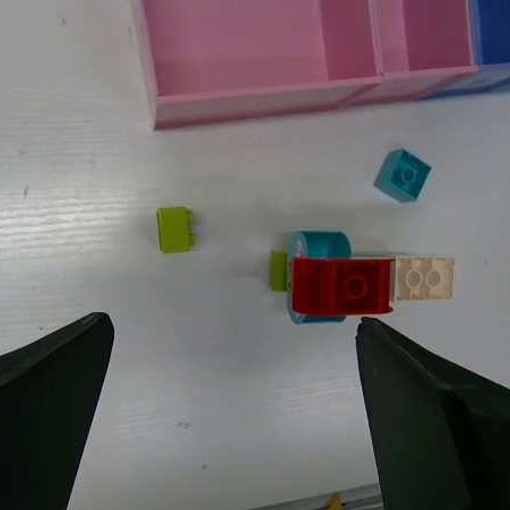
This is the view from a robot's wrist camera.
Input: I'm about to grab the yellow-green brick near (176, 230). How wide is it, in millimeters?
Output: 23 millimeters.
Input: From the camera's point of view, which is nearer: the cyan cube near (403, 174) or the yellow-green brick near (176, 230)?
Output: The yellow-green brick.
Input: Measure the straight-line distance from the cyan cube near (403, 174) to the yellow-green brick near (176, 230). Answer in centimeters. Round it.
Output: 20 centimeters.
